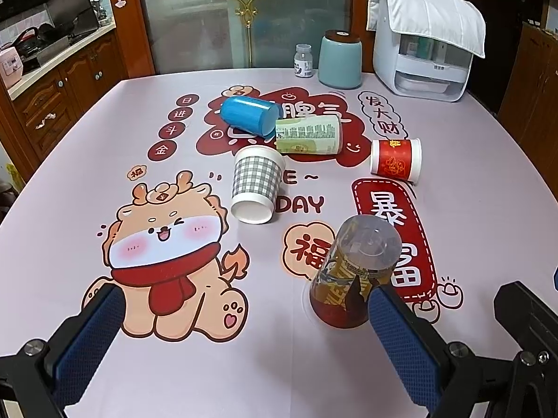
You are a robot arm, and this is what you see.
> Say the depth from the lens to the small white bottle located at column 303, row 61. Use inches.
26.6
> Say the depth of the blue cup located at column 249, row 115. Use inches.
19.2
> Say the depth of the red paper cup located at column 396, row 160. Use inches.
15.3
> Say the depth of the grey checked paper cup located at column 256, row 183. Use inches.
14.0
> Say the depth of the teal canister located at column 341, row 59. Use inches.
23.5
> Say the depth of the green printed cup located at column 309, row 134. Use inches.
17.1
